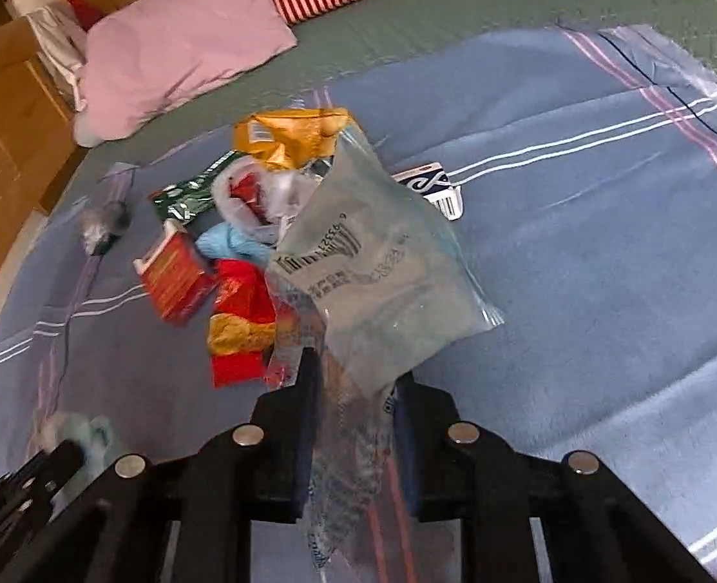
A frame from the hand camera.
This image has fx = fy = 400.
Say whether the surface at x=399, y=126 sits closer to the lens than the surface at x=256, y=135 does. Answer yes or no.
=> No
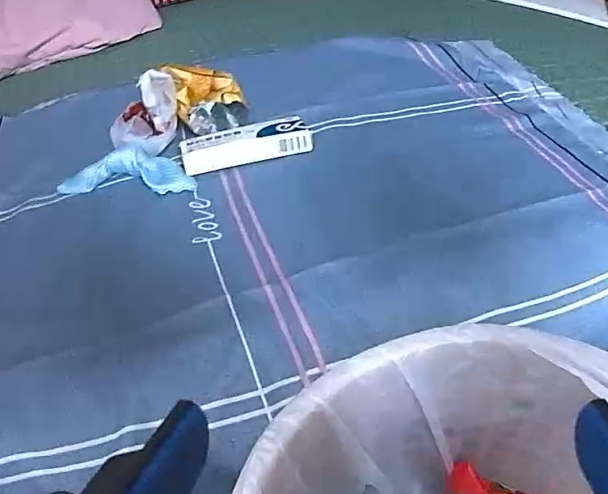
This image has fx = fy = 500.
Say whether the surface at x=110, y=304 sits closer to the lens than the surface at x=221, y=196 does. Answer yes or no.
=> Yes
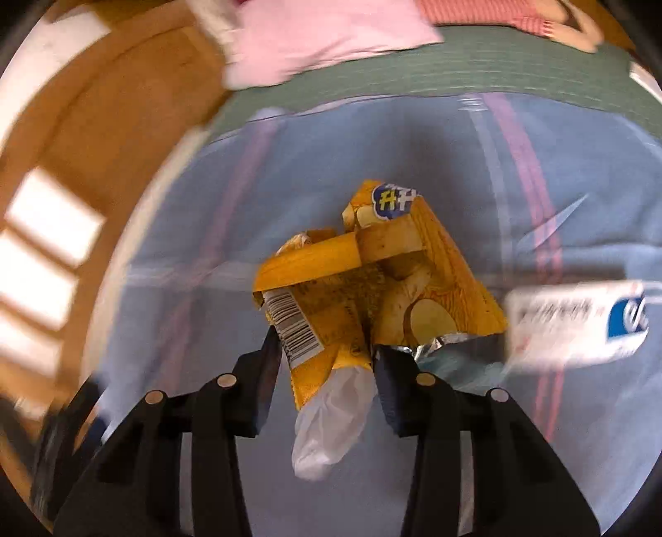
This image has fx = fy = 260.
Say whether the surface at x=464, y=106 sits closer to the lens than the surface at x=351, y=283 does. Answer yes or no.
=> No
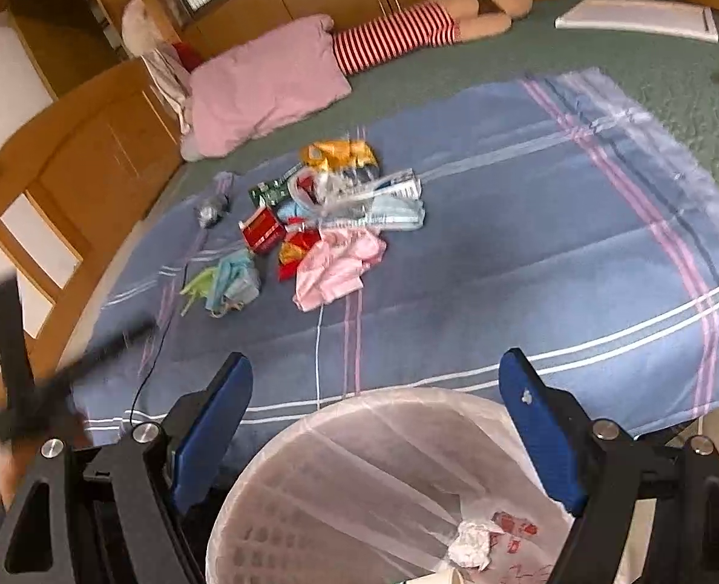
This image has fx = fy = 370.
Say whether the surface at x=403, y=3 sits closer to the lens than the surface at x=419, y=543 does. Answer yes or no.
=> No
